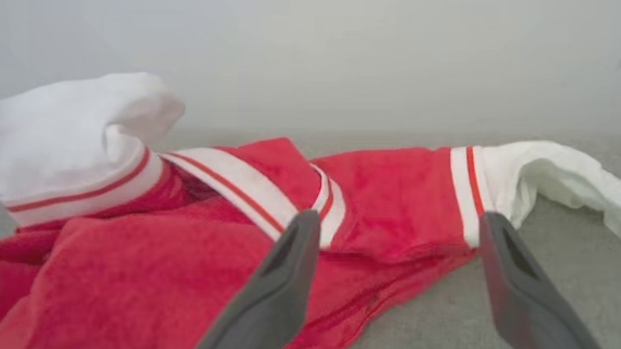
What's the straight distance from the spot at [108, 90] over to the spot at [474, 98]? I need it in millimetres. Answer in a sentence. The real-world distance between the spot at [108, 90] and the spot at [474, 98] is approximately 368mm.
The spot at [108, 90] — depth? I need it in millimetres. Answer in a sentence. The camera sees the spot at [108, 90] at a depth of 249mm.
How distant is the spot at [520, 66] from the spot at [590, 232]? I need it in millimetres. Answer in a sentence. The direct distance between the spot at [590, 232] and the spot at [520, 66] works out to 262mm.
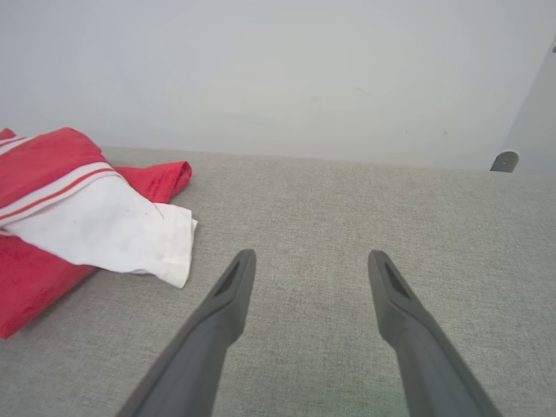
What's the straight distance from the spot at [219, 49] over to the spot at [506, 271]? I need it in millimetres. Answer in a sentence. The real-world distance between the spot at [219, 49] and the spot at [506, 271] is approximately 479mm.
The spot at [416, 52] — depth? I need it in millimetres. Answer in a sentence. The camera sees the spot at [416, 52] at a depth of 397mm.
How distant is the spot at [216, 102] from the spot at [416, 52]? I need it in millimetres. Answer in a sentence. The direct distance between the spot at [416, 52] and the spot at [216, 102] works out to 337mm.
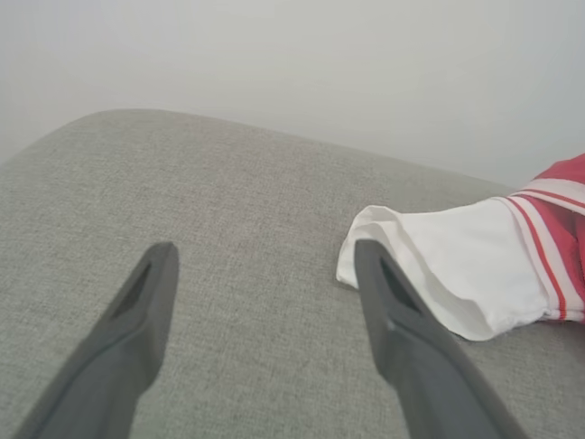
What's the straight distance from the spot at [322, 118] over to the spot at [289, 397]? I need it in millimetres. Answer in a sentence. The real-world distance between the spot at [322, 118] and the spot at [289, 397] is approximately 449mm.
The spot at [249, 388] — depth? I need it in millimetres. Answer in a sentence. The camera sees the spot at [249, 388] at a depth of 200mm.
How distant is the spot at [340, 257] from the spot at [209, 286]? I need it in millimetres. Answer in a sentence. The direct distance between the spot at [209, 286] and the spot at [340, 257] works out to 77mm.
